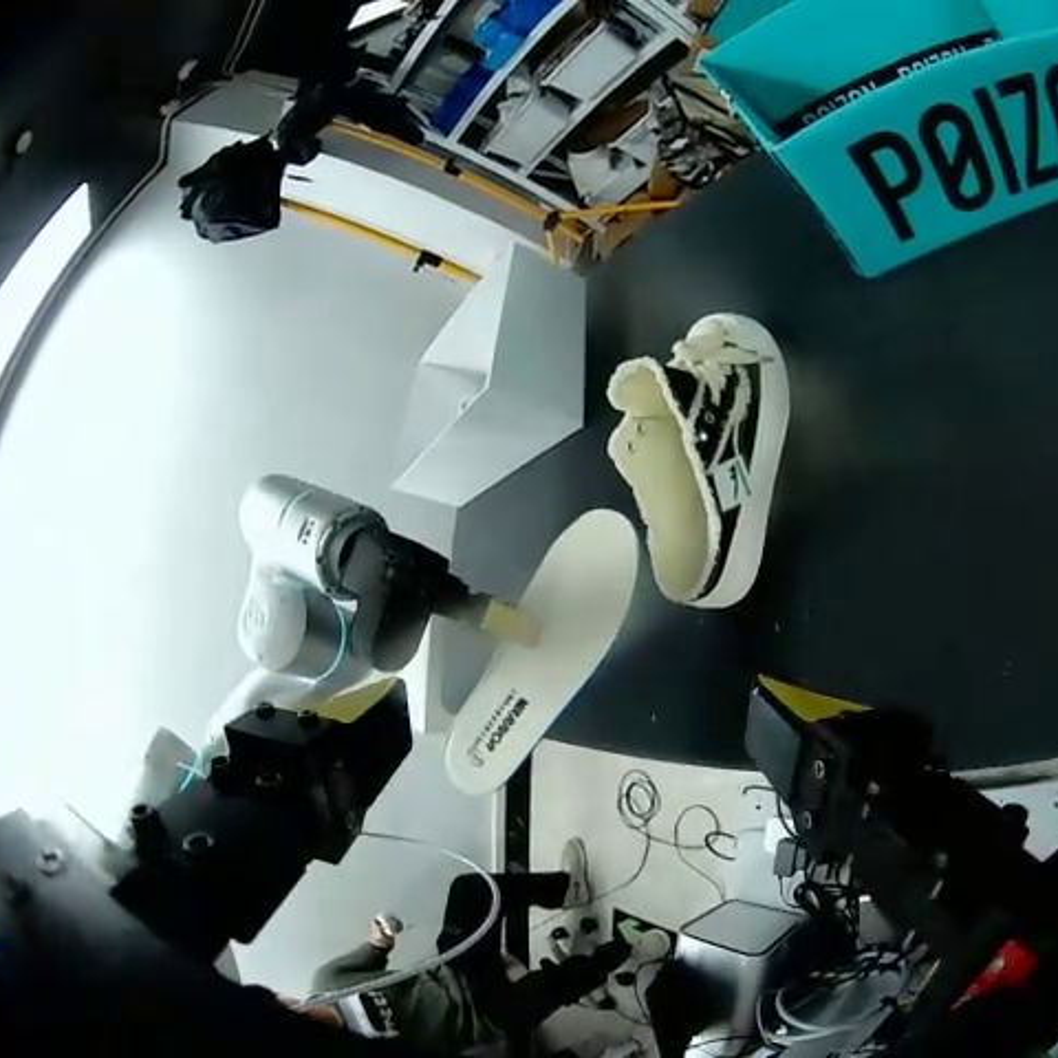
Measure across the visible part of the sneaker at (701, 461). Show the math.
Real span: about 13.3 cm
Edge pixels: (613, 461), (779, 461)
Apparent span = 779 - 613 = 166 px
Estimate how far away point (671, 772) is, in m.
1.211
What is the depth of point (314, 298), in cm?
152.3
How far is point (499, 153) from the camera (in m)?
1.736
